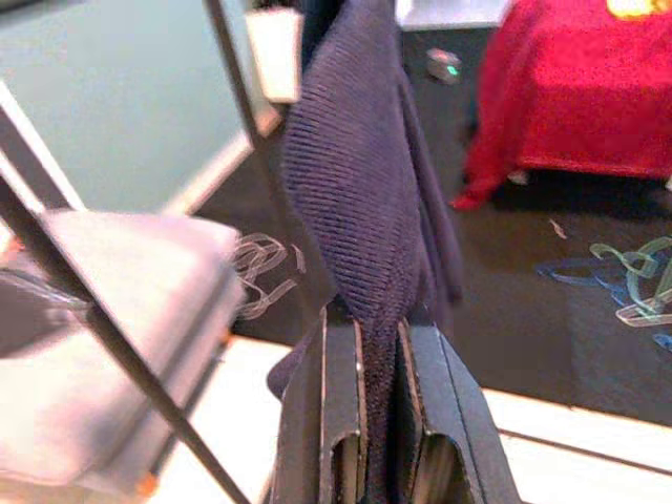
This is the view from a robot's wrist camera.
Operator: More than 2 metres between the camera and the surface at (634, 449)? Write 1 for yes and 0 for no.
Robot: 0
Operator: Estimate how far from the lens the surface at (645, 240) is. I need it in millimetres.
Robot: Roughly 1078 millimetres.
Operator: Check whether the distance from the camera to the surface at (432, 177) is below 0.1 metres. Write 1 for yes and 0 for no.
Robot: 0
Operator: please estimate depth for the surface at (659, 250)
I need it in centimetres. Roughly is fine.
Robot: Roughly 105 centimetres.
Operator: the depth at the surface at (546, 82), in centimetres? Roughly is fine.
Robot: Roughly 102 centimetres.
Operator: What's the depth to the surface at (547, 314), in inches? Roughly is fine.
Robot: Roughly 38 inches.
